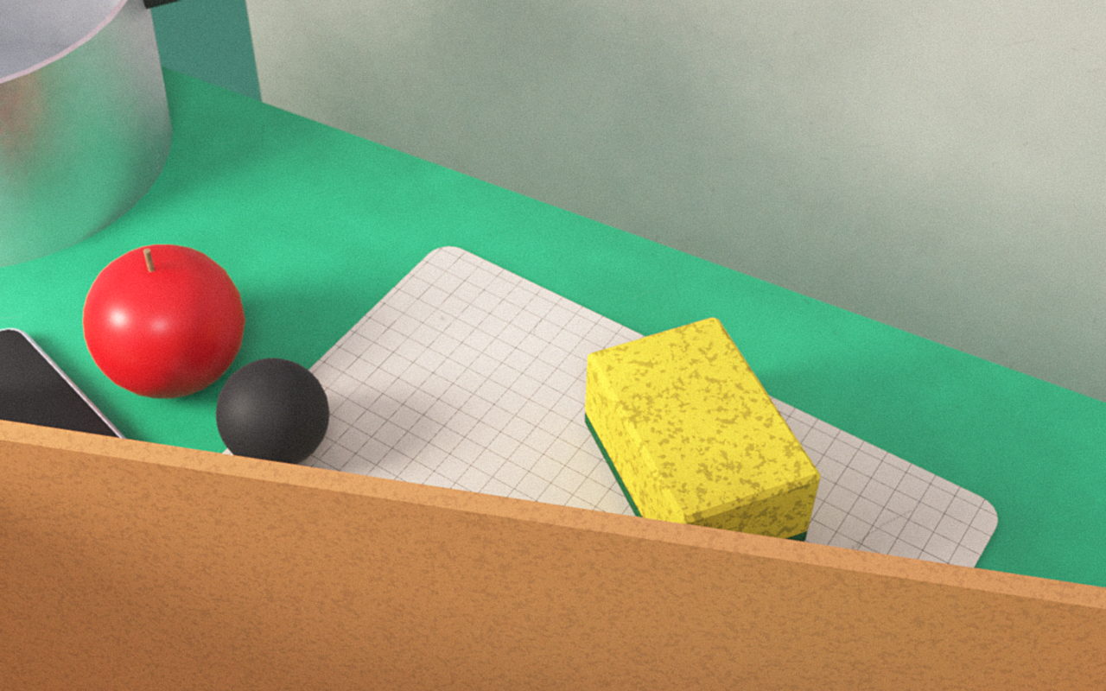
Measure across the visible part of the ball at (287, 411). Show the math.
Physical size ≈ 4.1 cm
Edge pixels: (218, 401), (328, 417)
Apparent size = √((328 − 218)² + (417 − 401)²) = 111 px
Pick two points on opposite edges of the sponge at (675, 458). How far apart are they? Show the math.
Physical size ≈ 6.7 cm
Edge pixels: (620, 488), (774, 405)
Apparent size = √((774 − 620)² + (488 − 405)²) = 175 px
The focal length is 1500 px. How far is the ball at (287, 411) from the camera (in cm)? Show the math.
Depth = focal length × physical size ÷ apparent size = 1500 × 4.1 ÷ 111 = 55.4 cm
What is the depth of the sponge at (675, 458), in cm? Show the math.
Depth = focal length × physical size ÷ apparent size = 1500 × 6.7 ÷ 175 = 57.4 cm
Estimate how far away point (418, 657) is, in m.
0.417
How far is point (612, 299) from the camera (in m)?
0.649
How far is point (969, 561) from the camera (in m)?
0.558
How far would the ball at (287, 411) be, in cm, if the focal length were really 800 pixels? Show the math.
Depth = focal length × physical size ÷ apparent size = 800 × 4.1 ÷ 111 = 29.5 cm
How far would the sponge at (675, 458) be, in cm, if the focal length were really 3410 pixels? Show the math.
Depth = focal length × physical size ÷ apparent size = 3410 × 6.7 ÷ 175 = 130.6 cm
